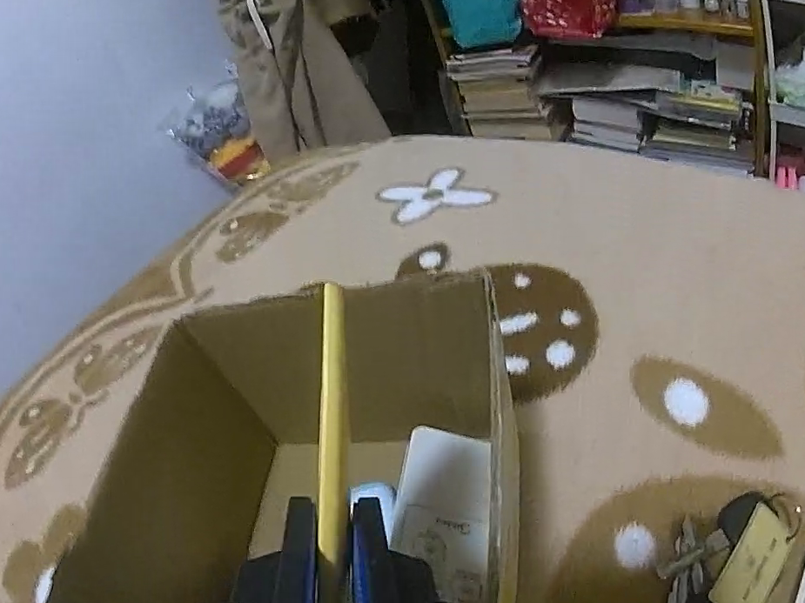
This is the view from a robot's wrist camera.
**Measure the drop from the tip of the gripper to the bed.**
5 inches

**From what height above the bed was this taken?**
9 inches

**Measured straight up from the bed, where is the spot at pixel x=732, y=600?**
0 inches

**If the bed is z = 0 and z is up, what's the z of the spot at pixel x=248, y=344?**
3 inches

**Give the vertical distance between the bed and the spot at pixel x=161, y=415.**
4 inches

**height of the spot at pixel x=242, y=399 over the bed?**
2 inches

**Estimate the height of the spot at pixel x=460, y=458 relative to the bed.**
1 inch

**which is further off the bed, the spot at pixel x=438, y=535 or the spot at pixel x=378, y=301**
the spot at pixel x=378, y=301

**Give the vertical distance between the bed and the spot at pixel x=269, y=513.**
0 inches

